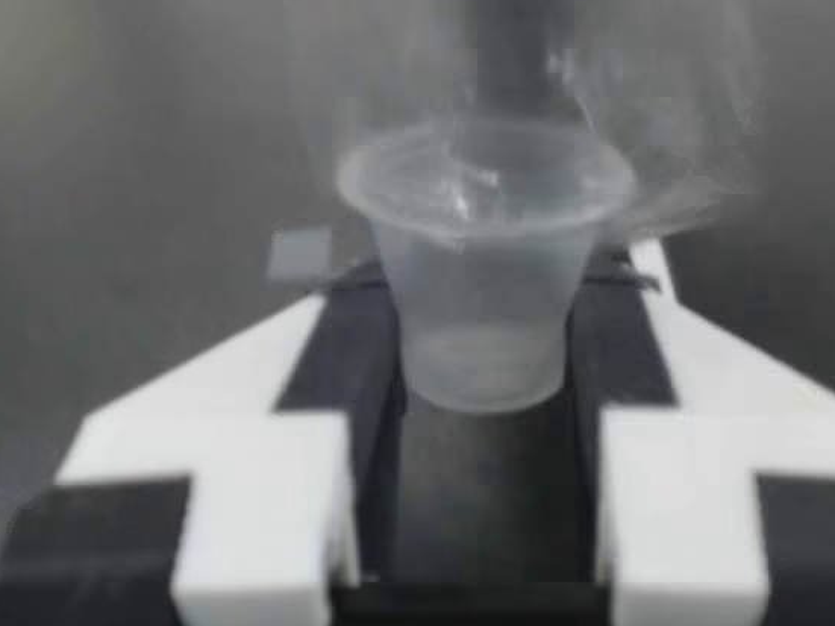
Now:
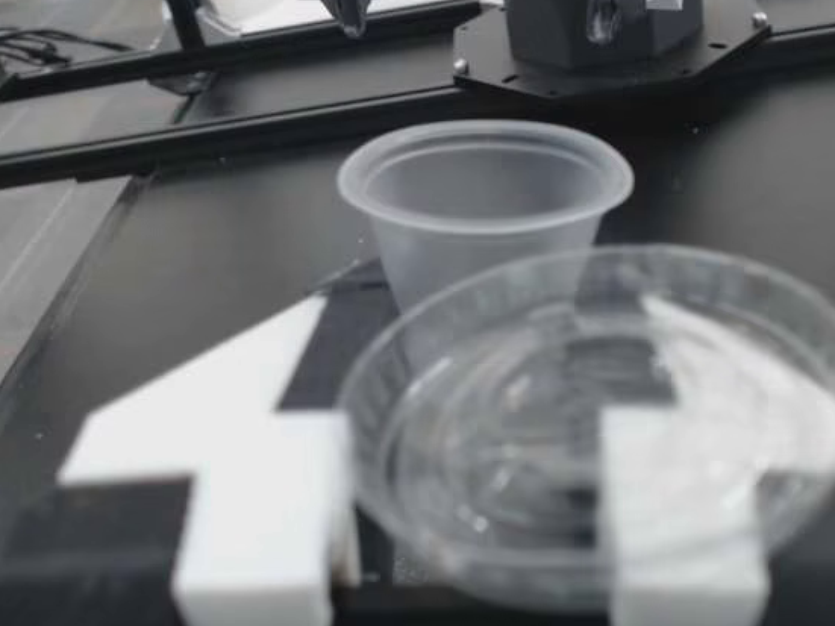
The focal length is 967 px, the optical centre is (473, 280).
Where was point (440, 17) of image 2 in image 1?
out of view
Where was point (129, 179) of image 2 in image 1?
out of view
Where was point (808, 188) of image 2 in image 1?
out of view
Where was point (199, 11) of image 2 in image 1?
out of view
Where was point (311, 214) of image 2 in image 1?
out of view
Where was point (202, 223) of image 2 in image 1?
out of view
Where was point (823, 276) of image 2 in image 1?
[765, 25]
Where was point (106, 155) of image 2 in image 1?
out of view
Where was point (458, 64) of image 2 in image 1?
out of view
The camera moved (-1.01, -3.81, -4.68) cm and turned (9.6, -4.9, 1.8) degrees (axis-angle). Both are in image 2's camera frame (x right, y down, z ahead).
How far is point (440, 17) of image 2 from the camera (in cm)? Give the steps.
Match in image 1: out of view, so can't triangulate
Depth by eye: about 78.5 cm
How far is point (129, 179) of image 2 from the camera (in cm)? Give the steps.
Match in image 1: out of view, so can't triangulate
Depth by eye: about 66.7 cm
